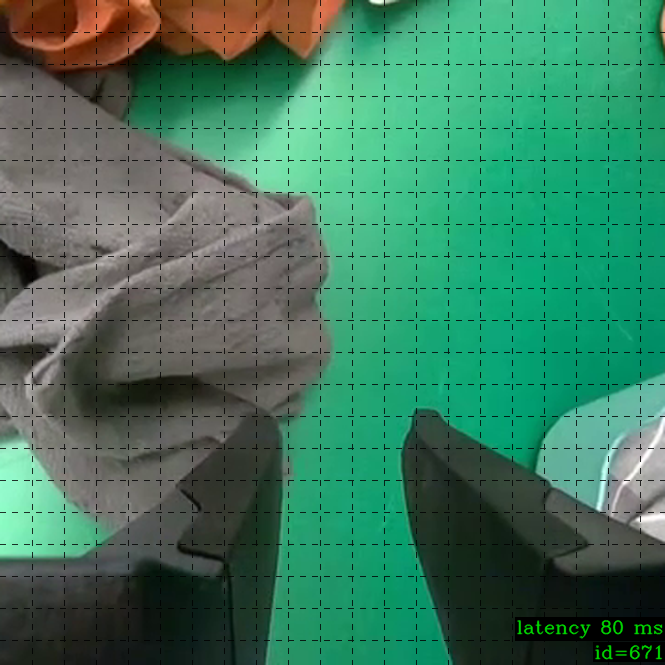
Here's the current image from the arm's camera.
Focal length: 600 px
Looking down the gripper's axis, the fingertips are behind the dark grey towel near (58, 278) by 14.4 cm.
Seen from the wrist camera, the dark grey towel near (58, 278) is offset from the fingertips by 10.4 cm to the left.
